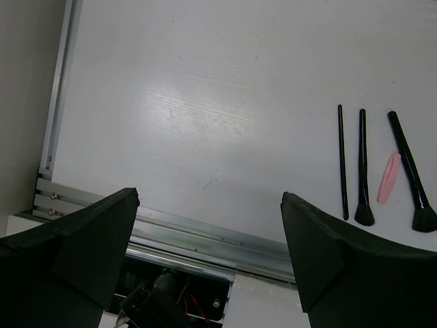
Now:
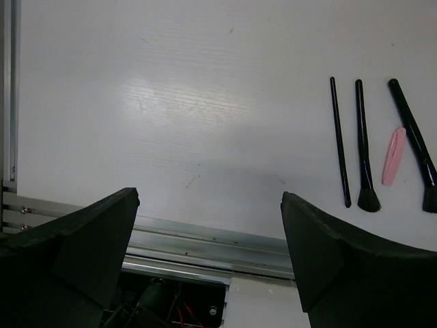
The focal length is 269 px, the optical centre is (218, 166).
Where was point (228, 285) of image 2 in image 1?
[231, 282]
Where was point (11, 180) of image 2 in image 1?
[47, 168]
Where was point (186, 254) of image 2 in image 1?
[196, 250]
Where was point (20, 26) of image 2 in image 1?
[76, 37]
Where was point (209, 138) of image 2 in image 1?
[228, 147]
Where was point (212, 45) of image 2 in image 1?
[239, 68]
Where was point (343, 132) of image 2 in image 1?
[346, 153]
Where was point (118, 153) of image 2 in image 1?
[146, 153]
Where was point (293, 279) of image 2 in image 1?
[291, 281]
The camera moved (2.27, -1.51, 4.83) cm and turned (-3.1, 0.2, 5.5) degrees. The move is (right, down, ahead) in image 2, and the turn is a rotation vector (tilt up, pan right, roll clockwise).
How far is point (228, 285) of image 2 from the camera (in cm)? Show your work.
Same point in image 1: (231, 282)
Lens distortion: small
Without the rotation = (231, 282) rotated by (3.1, -0.2, -5.5) degrees = (240, 263)
Shift in y = 263 - 285 = -22 px
Pixels from centre = 263 - 166 = 97 px
Depth = (focal length * move down - pixels from centre * move ahead) / shift = (269 * (-1.51) - 97 * 4.83) / (-22) = (-406.19 - 468.51) / (-22) = -874.7 / (-22) = 39.8 cm
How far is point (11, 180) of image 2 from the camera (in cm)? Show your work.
Same point in image 1: (47, 168)
Lens distortion: small
Without the rotation = (47, 168) rotated by (3.1, -0.2, -5.5) degrees = (46, 170)
Shift in x = 46 - 11 = 35 px
Pixels from centre = 46 - 218 = -172 px
Depth = (focal length * move right - pixels from centre * move ahead) / shift = (269 * 2.27 - (-172) * 4.83) / 35 = (610.63 - (-830.76)) / 35 = 1441.39 / 35 = 41.2 cm
